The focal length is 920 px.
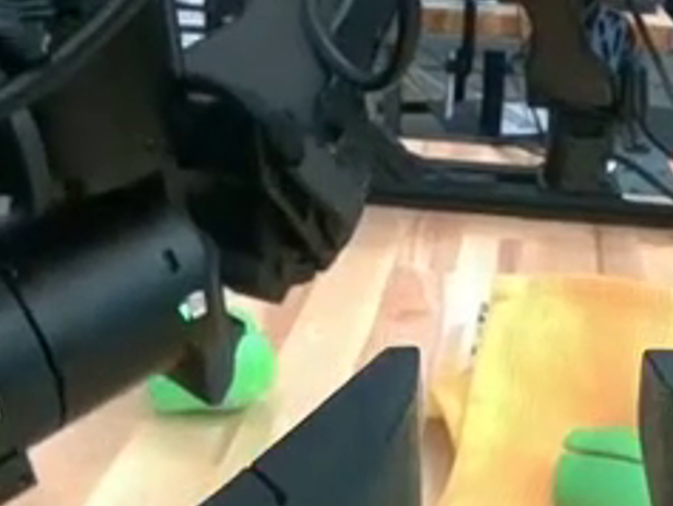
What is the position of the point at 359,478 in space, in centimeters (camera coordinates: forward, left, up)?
(7.3, -0.2, -1.7)

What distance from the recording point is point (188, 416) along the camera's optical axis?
471mm

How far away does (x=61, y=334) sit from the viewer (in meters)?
0.228

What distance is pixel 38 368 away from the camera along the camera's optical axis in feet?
0.741

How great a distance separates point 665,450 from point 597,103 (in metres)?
0.602

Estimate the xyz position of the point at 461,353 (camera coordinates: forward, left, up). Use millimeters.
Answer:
(523, -72, -57)

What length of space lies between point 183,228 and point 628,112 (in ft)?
1.652

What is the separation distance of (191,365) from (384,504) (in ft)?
0.688

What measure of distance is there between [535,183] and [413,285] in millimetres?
185

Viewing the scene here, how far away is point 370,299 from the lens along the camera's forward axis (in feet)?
1.924

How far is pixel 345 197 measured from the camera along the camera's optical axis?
28.9 centimetres

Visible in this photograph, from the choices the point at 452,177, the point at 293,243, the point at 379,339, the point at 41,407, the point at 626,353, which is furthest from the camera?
the point at 452,177

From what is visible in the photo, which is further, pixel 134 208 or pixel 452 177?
pixel 452 177

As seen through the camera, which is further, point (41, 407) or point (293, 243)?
point (293, 243)

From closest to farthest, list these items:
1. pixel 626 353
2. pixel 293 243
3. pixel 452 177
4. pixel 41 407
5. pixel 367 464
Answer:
pixel 367 464 → pixel 41 407 → pixel 293 243 → pixel 626 353 → pixel 452 177

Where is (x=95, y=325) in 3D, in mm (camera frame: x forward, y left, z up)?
(234, 57, -17)

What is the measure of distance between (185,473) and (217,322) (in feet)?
0.585

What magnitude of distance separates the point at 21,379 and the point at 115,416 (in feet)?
0.840

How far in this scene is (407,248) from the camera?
26.10 inches

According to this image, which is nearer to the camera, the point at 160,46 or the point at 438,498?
the point at 160,46

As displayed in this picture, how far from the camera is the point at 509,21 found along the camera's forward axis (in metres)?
1.597

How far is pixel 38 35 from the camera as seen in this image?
20.7 centimetres

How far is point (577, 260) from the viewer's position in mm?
639
